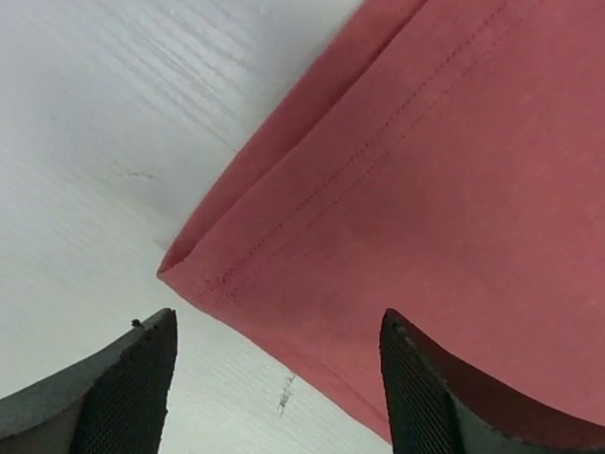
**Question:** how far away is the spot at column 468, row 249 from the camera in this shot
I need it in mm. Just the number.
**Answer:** 172

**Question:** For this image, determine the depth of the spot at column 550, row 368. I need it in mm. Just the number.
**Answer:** 186

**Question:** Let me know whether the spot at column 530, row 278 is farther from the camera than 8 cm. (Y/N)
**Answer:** Y.

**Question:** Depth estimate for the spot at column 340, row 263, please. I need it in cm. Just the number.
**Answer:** 17.8

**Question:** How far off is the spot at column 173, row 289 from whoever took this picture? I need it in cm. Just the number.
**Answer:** 18.6

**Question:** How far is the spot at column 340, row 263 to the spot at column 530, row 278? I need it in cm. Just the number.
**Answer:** 6.2

